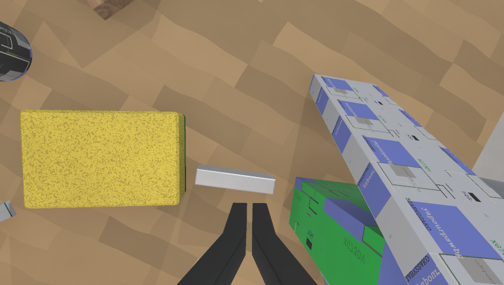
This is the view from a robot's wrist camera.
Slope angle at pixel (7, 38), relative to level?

~88 degrees

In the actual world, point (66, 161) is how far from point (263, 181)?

~15 cm

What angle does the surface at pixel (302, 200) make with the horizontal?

~90 degrees

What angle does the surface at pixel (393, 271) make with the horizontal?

~0 degrees

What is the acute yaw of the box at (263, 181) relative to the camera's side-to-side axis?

~9 degrees

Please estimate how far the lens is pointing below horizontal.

~83 degrees

